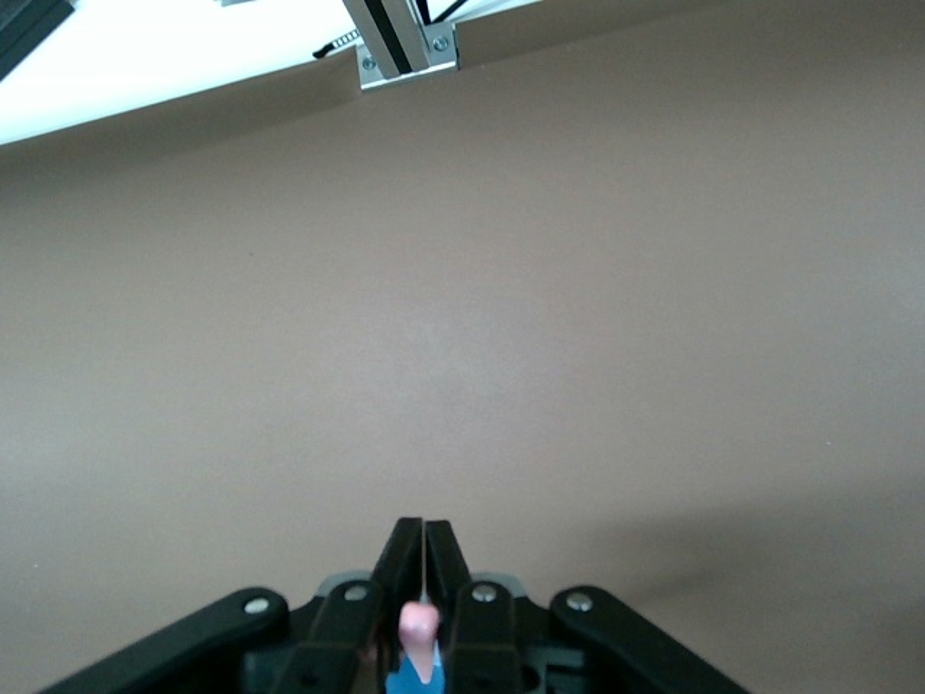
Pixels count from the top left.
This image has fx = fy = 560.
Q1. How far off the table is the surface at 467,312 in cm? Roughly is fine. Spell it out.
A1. zero centimetres

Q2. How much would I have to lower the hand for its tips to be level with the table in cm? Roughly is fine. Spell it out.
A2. twenty-four centimetres

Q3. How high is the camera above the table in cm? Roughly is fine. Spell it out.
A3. forty centimetres

